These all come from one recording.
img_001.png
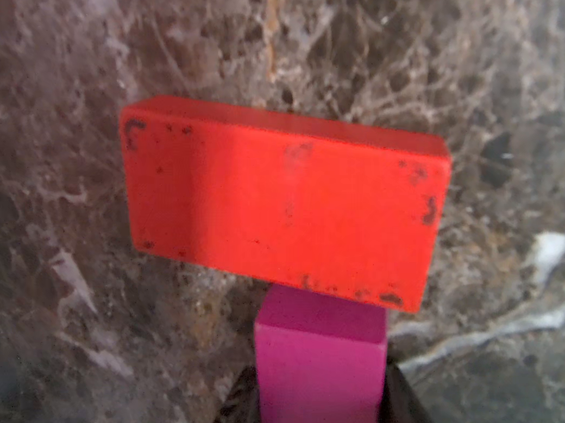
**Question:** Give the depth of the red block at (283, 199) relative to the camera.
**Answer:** 2.7 in

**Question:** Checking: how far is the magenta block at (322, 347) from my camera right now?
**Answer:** 3.2 in

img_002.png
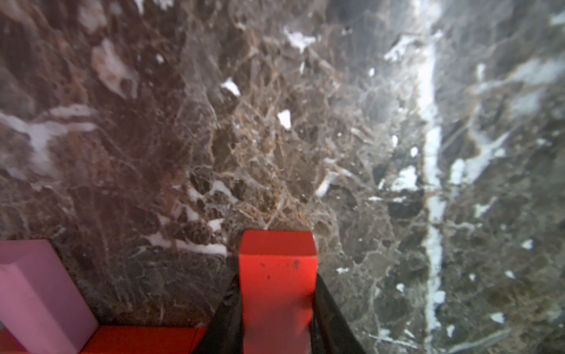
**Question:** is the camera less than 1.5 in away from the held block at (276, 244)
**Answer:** no

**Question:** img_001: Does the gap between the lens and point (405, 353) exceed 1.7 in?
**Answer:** yes

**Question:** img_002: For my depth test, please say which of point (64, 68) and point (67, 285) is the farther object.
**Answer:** point (67, 285)

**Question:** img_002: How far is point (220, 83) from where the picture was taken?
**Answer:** 2.6 in

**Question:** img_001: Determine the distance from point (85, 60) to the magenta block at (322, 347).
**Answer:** 3.2 in

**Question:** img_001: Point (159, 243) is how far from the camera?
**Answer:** 3.2 in

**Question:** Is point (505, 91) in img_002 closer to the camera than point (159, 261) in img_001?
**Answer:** yes

